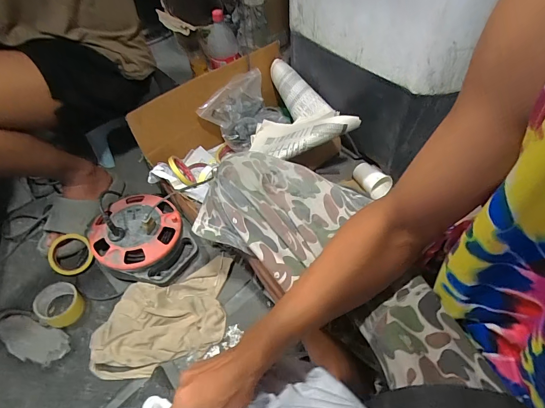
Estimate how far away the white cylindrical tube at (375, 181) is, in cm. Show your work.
Edges: (358, 164), (386, 193)
True span ≈ 11.1 cm
Apparent span = √((386 − 358)² + (193 − 164)²) = 40 px
Focal length ≈ 330 px
Depth = focal length × true span ÷ apparent span = 330 × 11.1 ÷ 40 = 91.6 cm
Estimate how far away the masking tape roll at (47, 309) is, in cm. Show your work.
Edges: (32, 305), (85, 305)
True span ≈ 11.9 cm
Apparent span = 85 − 32 = 53 px
Depth = focal length × true span ÷ apparent span = 330 × 11.9 ÷ 53 = 74.1 cm
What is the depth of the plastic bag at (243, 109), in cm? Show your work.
Edges: (197, 114), (261, 74)
True span ≈ 20.3 cm
Apparent span = √((261 − 197)² + (114 − 74)²) = 75 px
Depth = focal length × true span ÷ apparent span = 330 × 20.3 ÷ 75 = 89.3 cm
